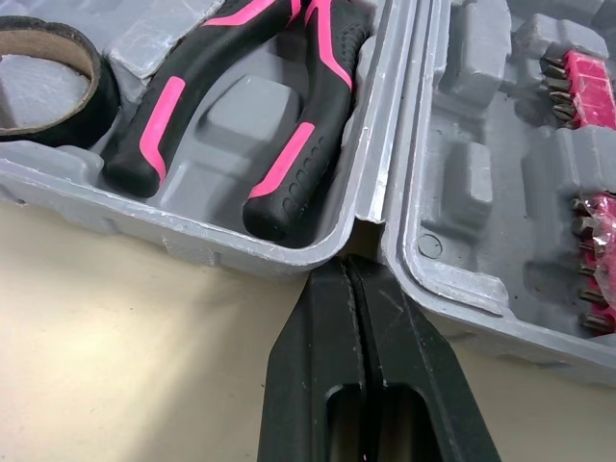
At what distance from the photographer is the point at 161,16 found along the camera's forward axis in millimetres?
107

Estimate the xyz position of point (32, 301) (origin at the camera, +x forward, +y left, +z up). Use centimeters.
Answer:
(9.2, 6.8, -1.7)

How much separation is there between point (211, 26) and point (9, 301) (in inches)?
3.55

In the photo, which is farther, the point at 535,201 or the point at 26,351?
the point at 535,201

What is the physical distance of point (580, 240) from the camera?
109 mm

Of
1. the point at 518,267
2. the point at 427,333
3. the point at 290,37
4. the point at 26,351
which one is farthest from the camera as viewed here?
the point at 290,37

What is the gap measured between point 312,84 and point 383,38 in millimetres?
32

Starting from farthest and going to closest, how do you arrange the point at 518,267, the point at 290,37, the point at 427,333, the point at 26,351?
the point at 290,37 → the point at 518,267 → the point at 26,351 → the point at 427,333

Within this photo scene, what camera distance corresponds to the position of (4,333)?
0.288ft

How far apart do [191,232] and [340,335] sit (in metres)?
0.039

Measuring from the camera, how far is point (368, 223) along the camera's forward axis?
3.44 inches

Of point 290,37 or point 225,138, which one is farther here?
point 290,37

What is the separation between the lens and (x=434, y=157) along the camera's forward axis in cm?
12.3

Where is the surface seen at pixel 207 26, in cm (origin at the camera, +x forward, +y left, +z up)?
(10.9, 3.0, 6.0)

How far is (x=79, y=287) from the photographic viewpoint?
9.5cm

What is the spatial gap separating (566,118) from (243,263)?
0.128 meters

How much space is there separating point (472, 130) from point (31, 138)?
0.132 metres

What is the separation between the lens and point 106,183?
0.089m

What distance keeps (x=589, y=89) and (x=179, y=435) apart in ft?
0.562

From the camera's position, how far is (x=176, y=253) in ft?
0.316

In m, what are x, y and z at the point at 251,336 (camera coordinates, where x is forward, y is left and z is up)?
(0.095, 0.015, -0.026)

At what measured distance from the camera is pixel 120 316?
94mm

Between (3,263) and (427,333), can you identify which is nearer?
(427,333)
